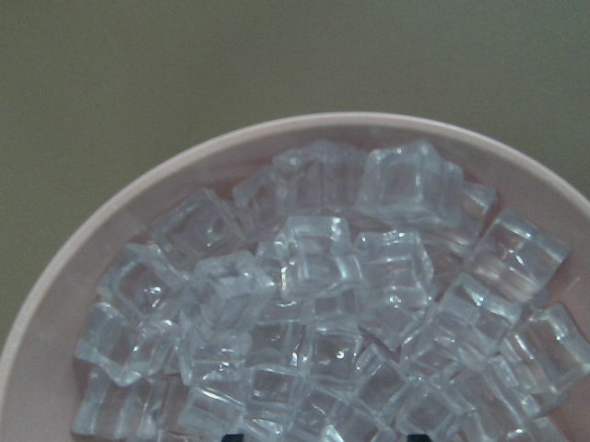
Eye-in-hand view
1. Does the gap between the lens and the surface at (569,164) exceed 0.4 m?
No
